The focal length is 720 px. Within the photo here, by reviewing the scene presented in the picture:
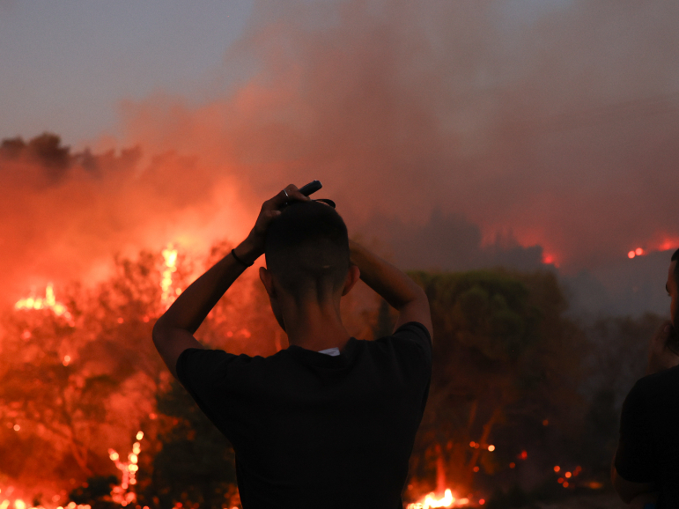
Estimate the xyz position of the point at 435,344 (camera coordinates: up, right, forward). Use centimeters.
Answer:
(-397, 421, 3151)

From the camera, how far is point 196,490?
18067 mm

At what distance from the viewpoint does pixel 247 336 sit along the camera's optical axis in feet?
101

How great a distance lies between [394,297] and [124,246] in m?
46.4

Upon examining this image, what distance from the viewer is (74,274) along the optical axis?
44336mm

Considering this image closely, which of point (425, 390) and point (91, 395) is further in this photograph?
point (91, 395)

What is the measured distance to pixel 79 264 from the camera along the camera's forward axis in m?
44.9

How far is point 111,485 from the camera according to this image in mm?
20159

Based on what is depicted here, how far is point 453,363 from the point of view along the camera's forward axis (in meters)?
31.9

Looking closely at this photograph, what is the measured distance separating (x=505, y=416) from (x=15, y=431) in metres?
20.9

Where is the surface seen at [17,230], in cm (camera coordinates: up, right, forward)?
(152, -2041, 4542)

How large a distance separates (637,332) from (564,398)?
7.40m

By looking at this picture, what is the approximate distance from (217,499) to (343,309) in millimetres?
16084

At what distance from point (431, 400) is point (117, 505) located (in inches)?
580

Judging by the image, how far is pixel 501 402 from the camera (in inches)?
1268

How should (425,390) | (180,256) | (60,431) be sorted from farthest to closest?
(180,256) → (60,431) → (425,390)

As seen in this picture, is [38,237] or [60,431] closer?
[60,431]

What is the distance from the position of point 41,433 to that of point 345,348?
31.3m

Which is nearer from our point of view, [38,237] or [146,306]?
[146,306]

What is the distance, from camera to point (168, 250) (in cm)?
3681

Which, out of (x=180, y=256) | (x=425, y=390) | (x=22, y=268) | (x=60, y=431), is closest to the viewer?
(x=425, y=390)

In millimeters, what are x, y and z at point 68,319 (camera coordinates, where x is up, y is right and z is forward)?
(-3012, -12572, 33126)

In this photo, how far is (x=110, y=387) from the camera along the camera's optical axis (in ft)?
97.7
